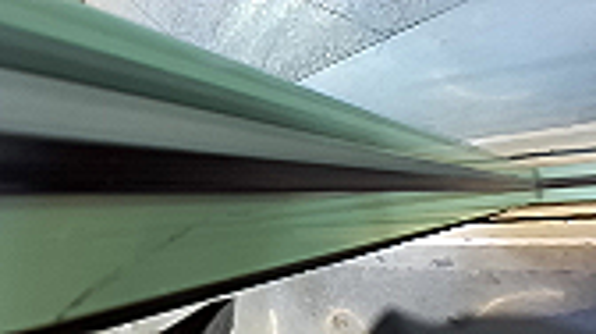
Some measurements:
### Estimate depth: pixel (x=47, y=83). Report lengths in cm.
Roughly 10.9 cm

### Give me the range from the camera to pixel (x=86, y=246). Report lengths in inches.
Roughly 3.8 in

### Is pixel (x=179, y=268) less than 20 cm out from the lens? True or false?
True

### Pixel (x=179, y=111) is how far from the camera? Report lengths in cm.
Roughly 13.4 cm

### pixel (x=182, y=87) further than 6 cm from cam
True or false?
True

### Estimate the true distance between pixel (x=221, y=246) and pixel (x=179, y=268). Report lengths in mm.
Roughly 19 mm

